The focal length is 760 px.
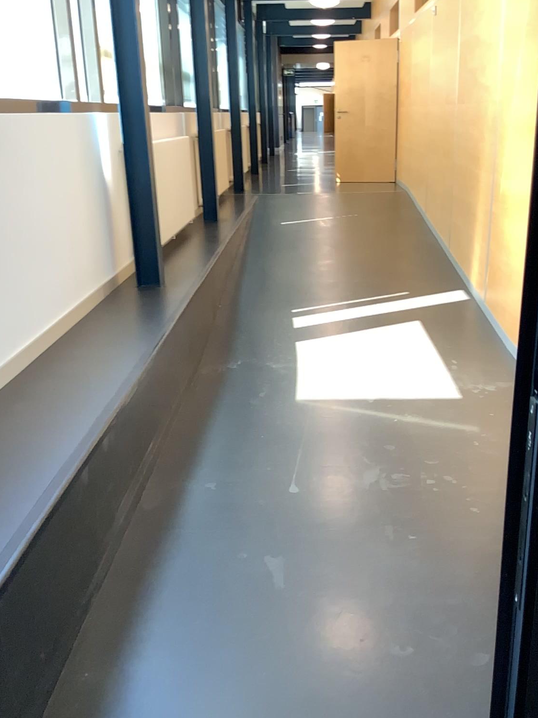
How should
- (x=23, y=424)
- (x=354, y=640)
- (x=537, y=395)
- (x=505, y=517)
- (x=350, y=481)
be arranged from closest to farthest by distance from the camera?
(x=537, y=395), (x=505, y=517), (x=354, y=640), (x=23, y=424), (x=350, y=481)

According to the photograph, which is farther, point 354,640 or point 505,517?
point 354,640

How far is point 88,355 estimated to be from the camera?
356 centimetres

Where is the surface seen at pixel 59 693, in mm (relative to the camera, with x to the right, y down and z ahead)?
(-580, 928, 2110)

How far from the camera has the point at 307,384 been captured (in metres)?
4.45

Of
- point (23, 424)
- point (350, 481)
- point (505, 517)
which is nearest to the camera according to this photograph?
point (505, 517)

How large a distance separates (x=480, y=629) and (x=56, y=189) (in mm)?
2830

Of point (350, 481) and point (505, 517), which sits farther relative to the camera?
point (350, 481)

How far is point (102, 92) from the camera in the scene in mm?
4593

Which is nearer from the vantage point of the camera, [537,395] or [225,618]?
[537,395]

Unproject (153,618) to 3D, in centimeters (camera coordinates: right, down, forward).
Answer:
(-37, 83, 243)

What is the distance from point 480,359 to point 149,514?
254 cm

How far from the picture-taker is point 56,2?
13.7 ft

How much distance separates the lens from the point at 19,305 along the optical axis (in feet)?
10.9

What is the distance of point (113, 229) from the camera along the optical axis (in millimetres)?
4797

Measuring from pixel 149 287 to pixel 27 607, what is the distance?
3161 millimetres

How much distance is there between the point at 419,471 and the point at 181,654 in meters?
1.49

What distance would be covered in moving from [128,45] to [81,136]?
727mm

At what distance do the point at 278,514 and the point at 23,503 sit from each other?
116cm

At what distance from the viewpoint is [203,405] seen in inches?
165

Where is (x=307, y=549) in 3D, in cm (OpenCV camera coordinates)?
(14, 70, 279)

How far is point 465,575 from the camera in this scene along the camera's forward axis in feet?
8.52

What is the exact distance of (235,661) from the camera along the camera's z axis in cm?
222
